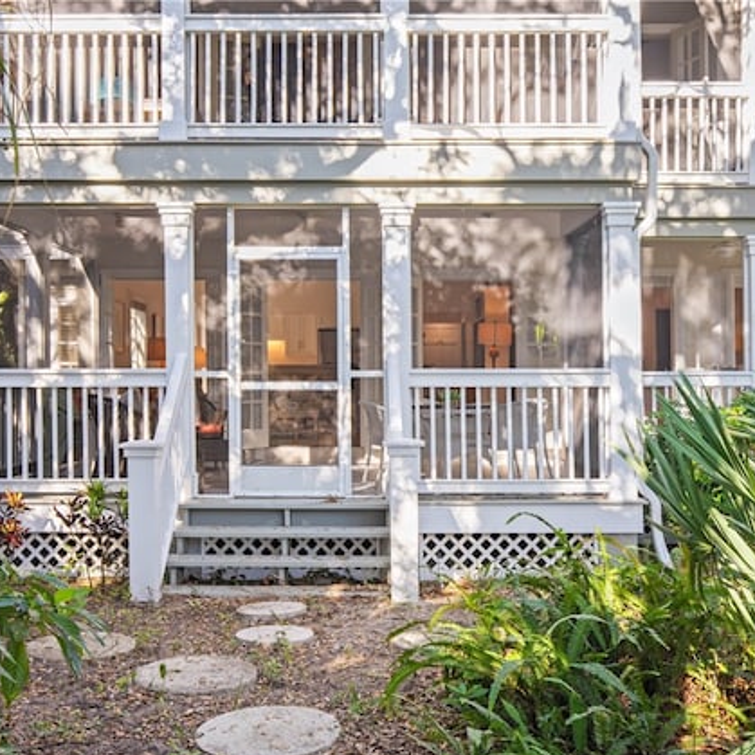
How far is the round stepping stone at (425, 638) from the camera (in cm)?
521.5
